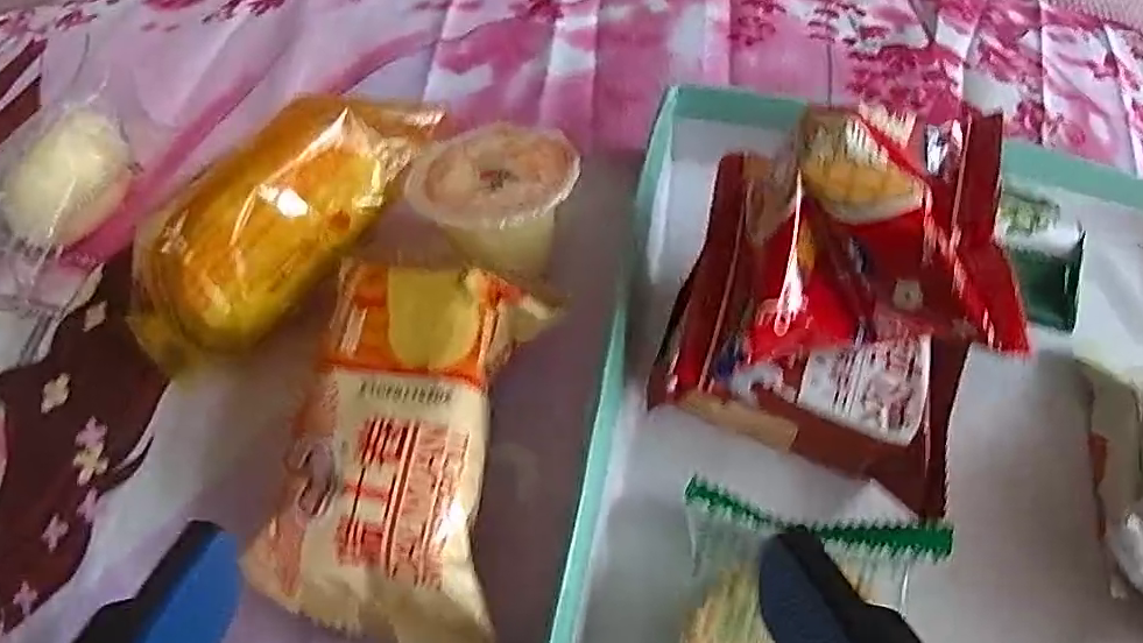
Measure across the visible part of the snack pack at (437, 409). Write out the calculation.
Real size: about 8.9 cm
Edges: (358, 634), (486, 272)
Apparent size = sqrt((486 - 358)^2 + (634 - 272)^2) = 384 px
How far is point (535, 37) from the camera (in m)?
0.27
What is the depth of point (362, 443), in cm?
14.8
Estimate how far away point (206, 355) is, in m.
0.19
